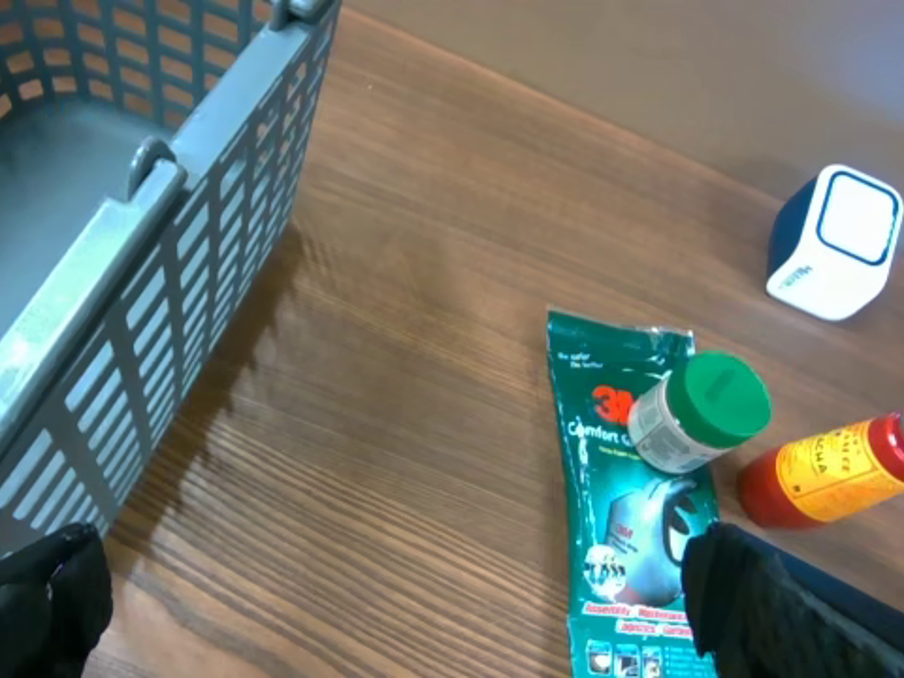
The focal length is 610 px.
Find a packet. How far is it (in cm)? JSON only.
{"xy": [639, 507], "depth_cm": 44.9}
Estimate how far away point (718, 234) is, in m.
0.639
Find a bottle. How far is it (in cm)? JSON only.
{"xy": [837, 471], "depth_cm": 40.7}
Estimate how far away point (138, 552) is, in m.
0.379
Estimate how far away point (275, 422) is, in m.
0.438
